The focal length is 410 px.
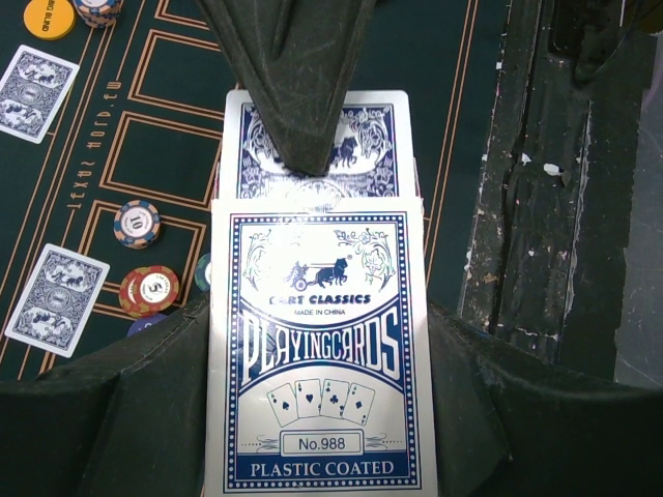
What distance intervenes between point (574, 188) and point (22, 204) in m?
0.537

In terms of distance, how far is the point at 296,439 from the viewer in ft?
0.367

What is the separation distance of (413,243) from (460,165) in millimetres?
311

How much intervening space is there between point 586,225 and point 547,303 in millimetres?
91

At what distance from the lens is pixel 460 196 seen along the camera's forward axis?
1.305ft

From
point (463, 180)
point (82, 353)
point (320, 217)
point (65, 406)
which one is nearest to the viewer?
point (65, 406)

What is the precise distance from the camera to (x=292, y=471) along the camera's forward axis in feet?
0.362

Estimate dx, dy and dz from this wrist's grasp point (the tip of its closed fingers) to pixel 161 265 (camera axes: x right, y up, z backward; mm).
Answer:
(-141, 6, -206)

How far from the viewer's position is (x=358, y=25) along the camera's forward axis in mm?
118

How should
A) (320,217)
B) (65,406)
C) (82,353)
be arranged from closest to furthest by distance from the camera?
(65,406) < (320,217) < (82,353)

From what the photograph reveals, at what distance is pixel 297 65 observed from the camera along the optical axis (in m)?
0.120

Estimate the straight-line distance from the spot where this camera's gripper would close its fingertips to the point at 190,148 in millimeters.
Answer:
296

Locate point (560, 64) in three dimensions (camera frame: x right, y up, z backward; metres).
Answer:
(0.254, 0.201, -0.430)

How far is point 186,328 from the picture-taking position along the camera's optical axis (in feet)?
0.336

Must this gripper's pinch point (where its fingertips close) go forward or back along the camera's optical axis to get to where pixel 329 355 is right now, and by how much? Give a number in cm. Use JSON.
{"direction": "back", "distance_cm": 3.4}

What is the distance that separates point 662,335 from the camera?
389 mm

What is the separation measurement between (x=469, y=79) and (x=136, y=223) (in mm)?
358

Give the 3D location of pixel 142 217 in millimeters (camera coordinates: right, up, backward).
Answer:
(-161, 30, -360)

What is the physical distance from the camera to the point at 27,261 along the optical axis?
36.5 centimetres

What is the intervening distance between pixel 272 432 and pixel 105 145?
0.398 metres

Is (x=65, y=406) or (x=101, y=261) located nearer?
(x=65, y=406)

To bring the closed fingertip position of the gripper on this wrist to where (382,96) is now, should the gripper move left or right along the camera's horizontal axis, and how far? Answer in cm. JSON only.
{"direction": "right", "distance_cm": 2.2}

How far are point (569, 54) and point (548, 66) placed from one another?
0.028 meters

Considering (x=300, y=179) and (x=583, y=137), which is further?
(x=583, y=137)

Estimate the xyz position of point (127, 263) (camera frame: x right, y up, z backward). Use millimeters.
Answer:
(-179, -11, -370)

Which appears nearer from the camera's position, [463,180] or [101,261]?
[101,261]

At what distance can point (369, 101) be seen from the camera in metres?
0.136
